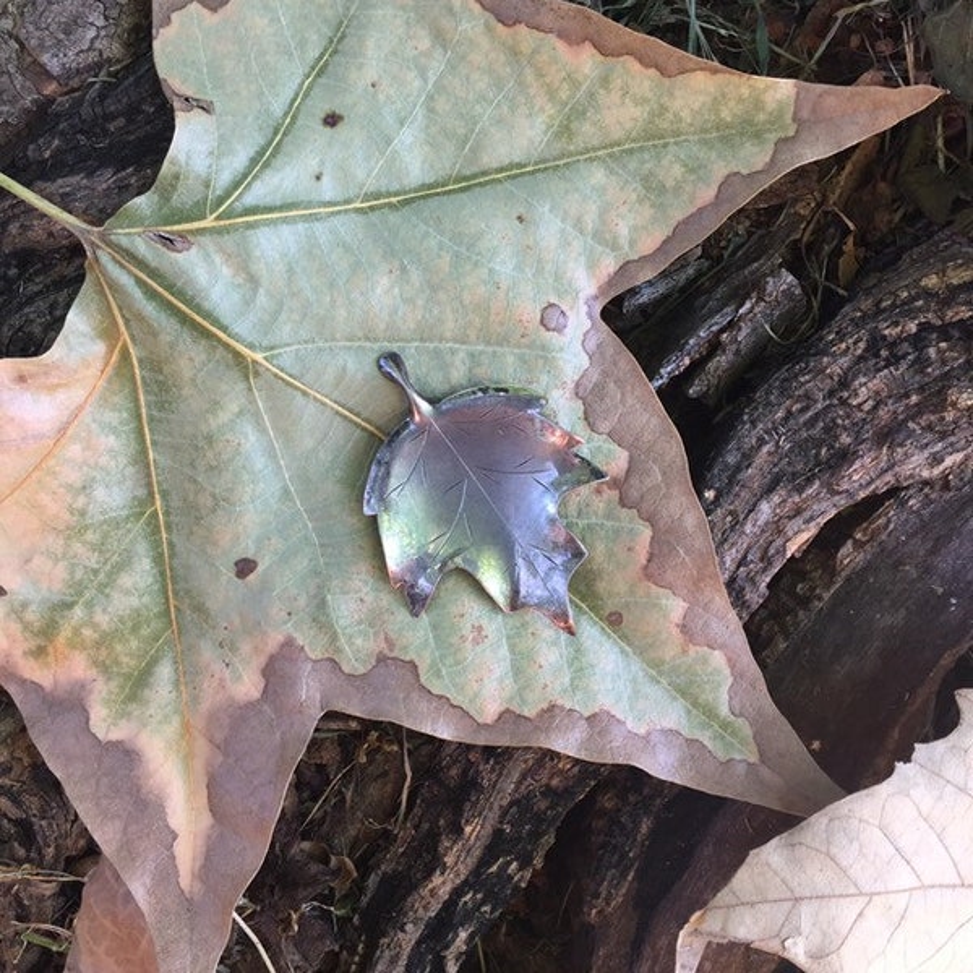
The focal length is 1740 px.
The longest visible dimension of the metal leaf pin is 52 mm.
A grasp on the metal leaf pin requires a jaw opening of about 35 mm.
